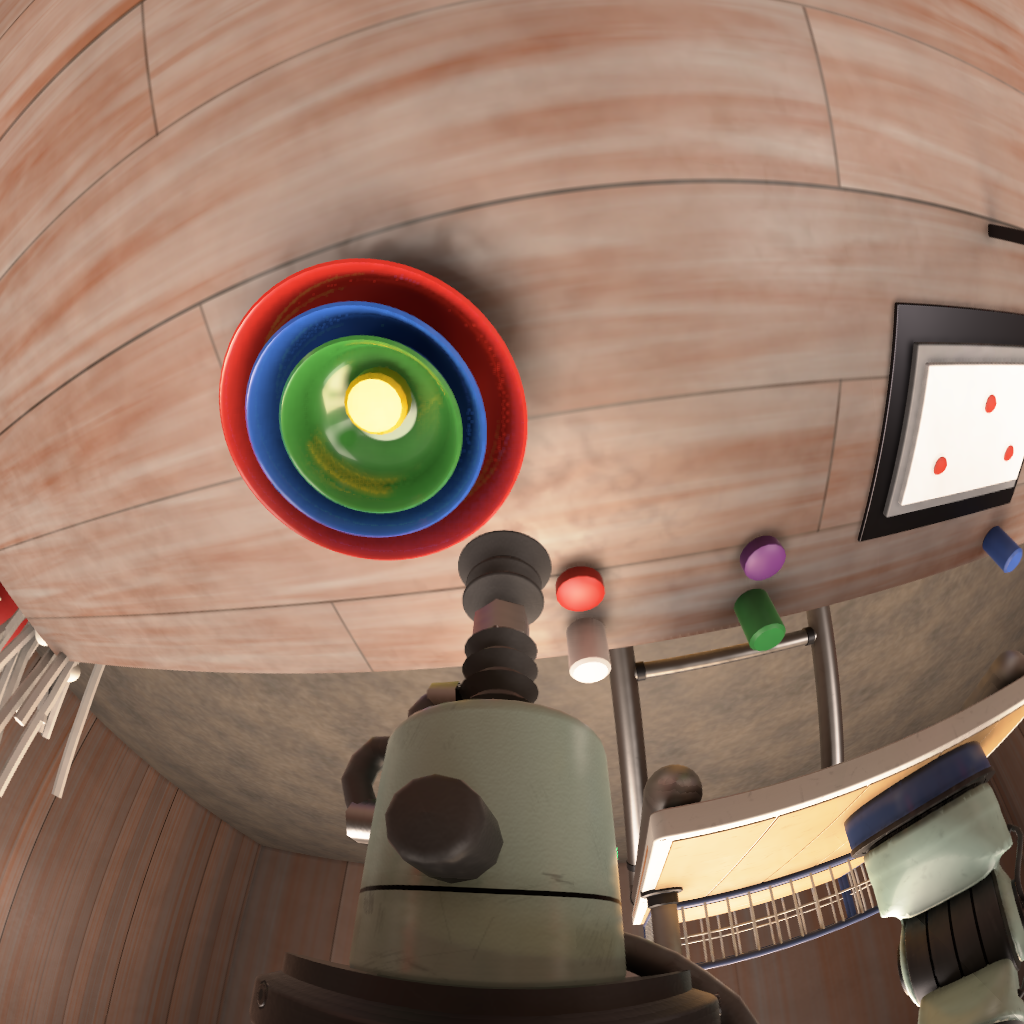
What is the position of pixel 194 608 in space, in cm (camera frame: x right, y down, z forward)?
(-34.8, 10.6, 42.5)

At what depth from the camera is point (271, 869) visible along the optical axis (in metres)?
3.550

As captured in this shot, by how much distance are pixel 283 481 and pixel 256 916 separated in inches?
222.19

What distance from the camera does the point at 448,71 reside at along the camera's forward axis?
0.183m

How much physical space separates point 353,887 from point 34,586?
474.7 cm

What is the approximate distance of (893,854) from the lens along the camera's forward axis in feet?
0.774

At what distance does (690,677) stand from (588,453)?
1675 mm

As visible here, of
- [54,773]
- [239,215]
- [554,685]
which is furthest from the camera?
[54,773]

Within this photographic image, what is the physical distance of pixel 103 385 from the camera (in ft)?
0.933

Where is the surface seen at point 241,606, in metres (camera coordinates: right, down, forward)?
(-0.276, 0.096, 0.417)

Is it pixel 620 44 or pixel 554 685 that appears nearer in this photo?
pixel 620 44

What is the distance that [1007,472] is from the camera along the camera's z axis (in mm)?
285

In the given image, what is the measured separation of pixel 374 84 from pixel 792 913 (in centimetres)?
497.6

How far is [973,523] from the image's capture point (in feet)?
1.125

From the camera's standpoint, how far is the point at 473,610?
0.368 feet

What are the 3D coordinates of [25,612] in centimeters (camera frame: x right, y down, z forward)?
(-84.2, 17.4, 48.1)

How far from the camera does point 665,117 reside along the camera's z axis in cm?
19.4

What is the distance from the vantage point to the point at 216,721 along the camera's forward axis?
209.2cm

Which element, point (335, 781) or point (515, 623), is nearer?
point (515, 623)

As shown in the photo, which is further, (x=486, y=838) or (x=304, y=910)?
(x=304, y=910)

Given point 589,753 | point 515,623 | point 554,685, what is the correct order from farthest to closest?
point 554,685, point 515,623, point 589,753

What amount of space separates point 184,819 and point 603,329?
506.7 centimetres

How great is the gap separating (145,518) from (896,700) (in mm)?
3271
